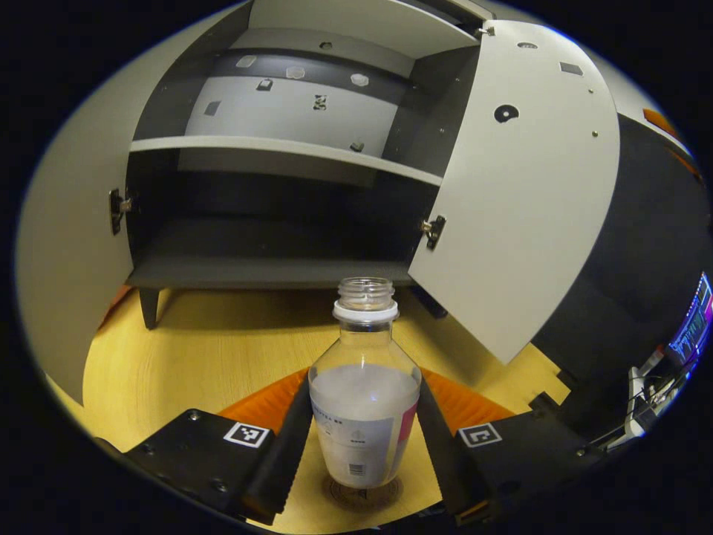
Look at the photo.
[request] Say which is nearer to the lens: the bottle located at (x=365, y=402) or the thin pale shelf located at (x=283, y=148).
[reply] bottle
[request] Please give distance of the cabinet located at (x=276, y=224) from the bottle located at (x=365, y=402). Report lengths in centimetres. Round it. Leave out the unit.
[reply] 45
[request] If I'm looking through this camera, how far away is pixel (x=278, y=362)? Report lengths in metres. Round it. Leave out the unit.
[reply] 0.29
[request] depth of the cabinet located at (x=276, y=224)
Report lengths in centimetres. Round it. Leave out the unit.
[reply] 48
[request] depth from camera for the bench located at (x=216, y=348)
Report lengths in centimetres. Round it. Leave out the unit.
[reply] 28
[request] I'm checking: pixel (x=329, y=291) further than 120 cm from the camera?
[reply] No
